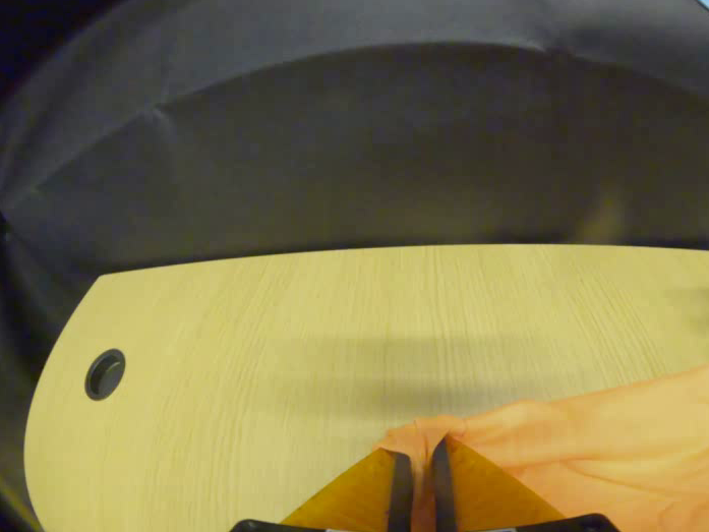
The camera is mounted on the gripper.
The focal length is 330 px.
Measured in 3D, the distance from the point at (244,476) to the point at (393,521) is 14.4 cm.
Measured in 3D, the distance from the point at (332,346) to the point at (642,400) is 22.2 cm.
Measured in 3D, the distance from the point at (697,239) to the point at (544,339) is 28.2 cm.
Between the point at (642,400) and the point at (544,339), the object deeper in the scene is the point at (544,339).
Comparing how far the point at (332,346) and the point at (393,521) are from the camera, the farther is the point at (332,346).
